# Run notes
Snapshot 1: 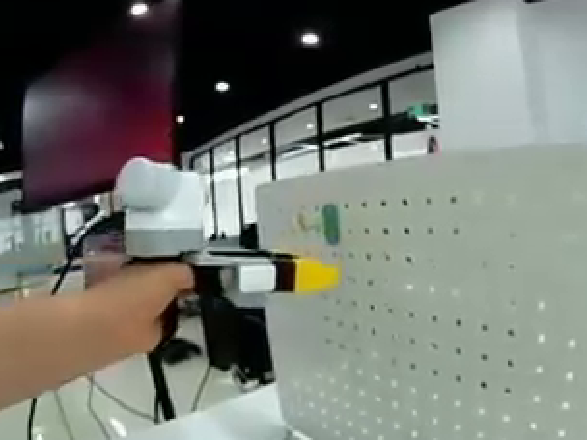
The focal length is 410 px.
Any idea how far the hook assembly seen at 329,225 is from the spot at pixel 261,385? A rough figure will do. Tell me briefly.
2.30 m
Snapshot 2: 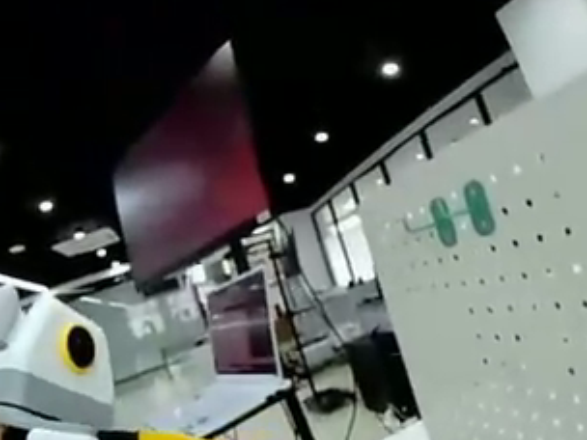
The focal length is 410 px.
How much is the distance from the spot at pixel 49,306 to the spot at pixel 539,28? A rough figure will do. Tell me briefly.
Best guess: 2.97 m.
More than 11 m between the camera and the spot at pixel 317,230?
nope
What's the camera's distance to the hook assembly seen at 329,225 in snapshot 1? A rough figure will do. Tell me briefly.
It's roughly 0.44 m from the lens.
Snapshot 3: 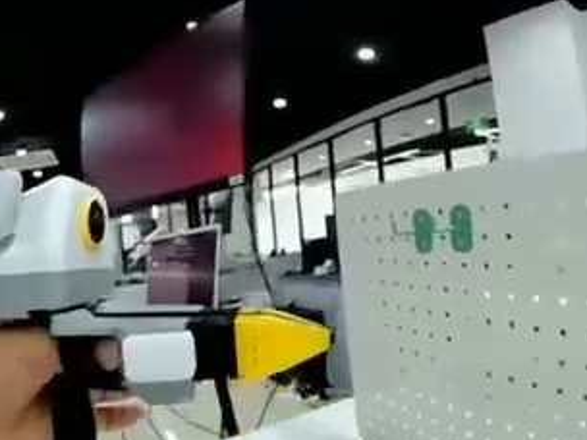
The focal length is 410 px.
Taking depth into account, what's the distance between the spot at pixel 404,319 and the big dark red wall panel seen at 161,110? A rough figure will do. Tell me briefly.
They're about 0.65 m apart.
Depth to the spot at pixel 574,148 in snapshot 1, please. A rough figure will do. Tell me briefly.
Close to 0.22 m.
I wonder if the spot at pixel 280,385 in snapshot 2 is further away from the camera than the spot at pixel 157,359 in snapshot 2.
nope
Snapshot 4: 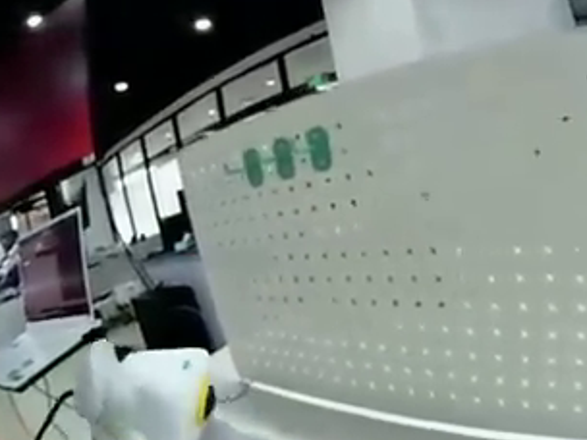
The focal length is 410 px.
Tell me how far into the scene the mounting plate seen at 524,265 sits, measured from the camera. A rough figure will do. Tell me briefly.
Maybe 0.29 m.
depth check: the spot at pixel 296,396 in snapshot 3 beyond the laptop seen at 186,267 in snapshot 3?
yep
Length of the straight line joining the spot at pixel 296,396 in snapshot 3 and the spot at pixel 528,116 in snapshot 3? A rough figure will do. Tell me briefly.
I'd say 2.49 m.
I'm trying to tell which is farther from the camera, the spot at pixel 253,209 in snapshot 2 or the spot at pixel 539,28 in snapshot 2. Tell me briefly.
the spot at pixel 539,28 in snapshot 2
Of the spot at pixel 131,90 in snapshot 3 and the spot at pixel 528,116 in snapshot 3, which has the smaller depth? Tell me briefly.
The spot at pixel 131,90 in snapshot 3, I think.
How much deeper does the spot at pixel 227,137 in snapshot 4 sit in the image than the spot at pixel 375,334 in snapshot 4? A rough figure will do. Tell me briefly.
My estimate is 0.09 m.
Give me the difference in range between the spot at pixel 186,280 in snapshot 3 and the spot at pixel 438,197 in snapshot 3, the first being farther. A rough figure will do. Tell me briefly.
Something like 0.53 m.
